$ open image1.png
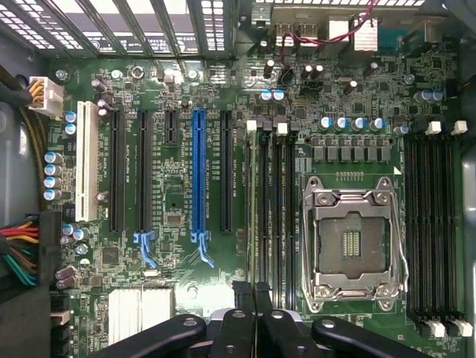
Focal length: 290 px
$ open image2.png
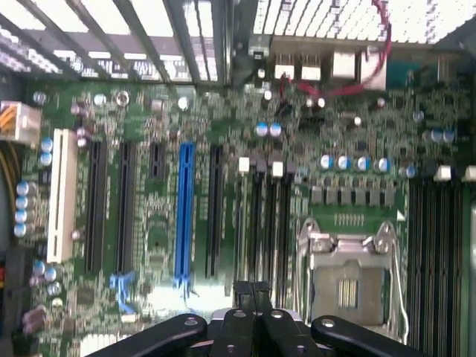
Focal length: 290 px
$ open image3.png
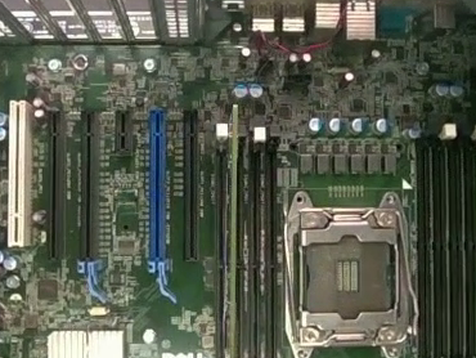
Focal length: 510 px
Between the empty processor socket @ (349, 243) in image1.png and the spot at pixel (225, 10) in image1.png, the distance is 18 cm.
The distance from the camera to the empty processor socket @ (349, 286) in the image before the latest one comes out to 20 cm.
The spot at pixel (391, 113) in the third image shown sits 32 cm from the camera.
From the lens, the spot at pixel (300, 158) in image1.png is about 23 cm away.
